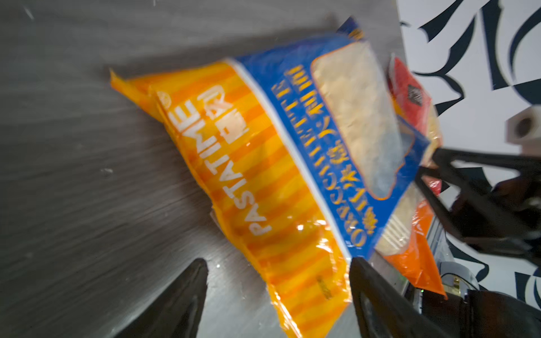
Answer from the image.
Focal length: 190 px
How do the spot at pixel [119, 137] and the spot at pixel [361, 221] compare, which is closer to the camera?
[A] the spot at pixel [119, 137]
[B] the spot at pixel [361, 221]
Answer: A
If you measured straight from the spot at pixel [446, 210] to the spot at pixel [119, 137] with a ruler, what would you get?
[A] 14.0 cm
[B] 62.4 cm
[C] 29.5 cm
Answer: C
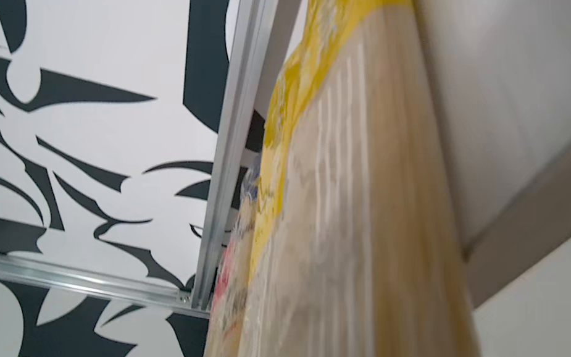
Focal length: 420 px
How do the spot at pixel [140, 245] and the spot at pixel [65, 68] compare, which is closer to the camera?
[A] the spot at pixel [140, 245]
[B] the spot at pixel [65, 68]
Answer: B
If you measured straight from the spot at pixel [370, 163] to the spot at pixel [29, 153] with a ruler, what would you get?
[A] 58.3 cm
[B] 128.0 cm
Answer: A
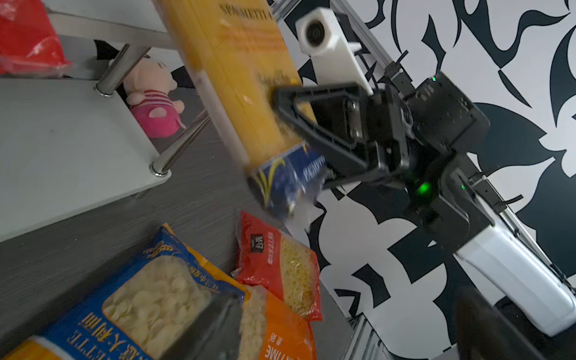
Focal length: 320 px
If you measured straight from the spot at pixel [4, 290] to the spot at pixel [31, 295] with a ruler, what would you get?
Answer: 2.5 cm
